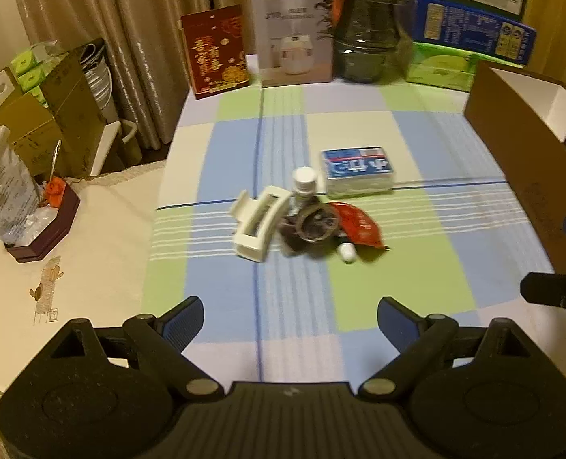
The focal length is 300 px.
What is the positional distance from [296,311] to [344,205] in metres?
0.117

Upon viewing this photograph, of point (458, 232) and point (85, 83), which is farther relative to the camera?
point (85, 83)

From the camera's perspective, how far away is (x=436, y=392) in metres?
0.053

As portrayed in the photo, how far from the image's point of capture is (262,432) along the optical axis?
4.7 centimetres

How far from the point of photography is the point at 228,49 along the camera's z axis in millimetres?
446

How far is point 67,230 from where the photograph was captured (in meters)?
0.714

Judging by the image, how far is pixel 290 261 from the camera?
12.18 inches

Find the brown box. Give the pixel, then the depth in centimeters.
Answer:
(532,180), 29.7 centimeters

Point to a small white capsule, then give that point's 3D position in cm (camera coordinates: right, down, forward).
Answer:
(347, 252), at (6.4, 2.3, 29.7)

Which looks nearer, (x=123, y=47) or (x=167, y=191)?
(x=167, y=191)

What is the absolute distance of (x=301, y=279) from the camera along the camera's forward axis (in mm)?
296

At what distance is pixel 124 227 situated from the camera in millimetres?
706

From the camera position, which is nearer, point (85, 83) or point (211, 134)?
point (211, 134)

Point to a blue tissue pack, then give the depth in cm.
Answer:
[358,171], 33.8 cm

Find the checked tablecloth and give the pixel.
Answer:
[378,294]

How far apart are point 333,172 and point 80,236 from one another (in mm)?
721

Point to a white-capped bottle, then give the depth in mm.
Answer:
[304, 184], 319 mm

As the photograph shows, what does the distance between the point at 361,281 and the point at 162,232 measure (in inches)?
9.13

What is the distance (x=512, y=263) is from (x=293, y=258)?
26.1 centimetres

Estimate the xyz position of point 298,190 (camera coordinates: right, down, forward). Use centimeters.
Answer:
(1.6, -4.2, 32.9)

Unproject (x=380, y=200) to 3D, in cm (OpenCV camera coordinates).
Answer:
(11.7, -3.5, 35.1)

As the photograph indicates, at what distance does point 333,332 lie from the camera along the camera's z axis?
0.853ft

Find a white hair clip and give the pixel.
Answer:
[259, 223]
